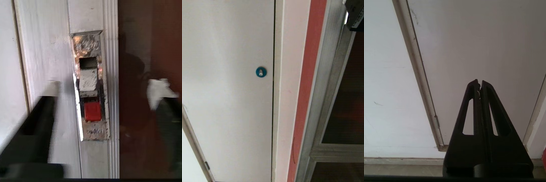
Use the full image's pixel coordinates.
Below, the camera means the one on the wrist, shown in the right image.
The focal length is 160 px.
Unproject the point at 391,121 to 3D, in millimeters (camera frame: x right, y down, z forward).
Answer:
(-482, 229, 1276)

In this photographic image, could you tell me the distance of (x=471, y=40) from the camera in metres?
0.83

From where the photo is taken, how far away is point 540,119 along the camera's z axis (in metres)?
1.18

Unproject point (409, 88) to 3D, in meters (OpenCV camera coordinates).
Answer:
(-0.284, -0.015, 1.048)

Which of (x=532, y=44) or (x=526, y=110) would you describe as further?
(x=526, y=110)

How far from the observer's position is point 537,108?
1148 mm

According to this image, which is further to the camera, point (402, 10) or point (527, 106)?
point (527, 106)

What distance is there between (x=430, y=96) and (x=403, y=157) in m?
0.89

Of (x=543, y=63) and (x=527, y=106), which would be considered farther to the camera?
(x=527, y=106)

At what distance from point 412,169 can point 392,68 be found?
1.16 meters

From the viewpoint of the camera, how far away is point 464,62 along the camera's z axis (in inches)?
36.26

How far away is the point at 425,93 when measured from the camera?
110.6 cm

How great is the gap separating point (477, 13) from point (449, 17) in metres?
0.13

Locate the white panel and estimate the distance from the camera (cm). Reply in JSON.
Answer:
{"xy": [485, 50], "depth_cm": 86.1}

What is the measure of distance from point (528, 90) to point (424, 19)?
2.434 ft

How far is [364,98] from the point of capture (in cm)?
115.4

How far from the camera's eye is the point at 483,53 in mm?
870

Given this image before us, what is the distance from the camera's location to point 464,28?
0.79m
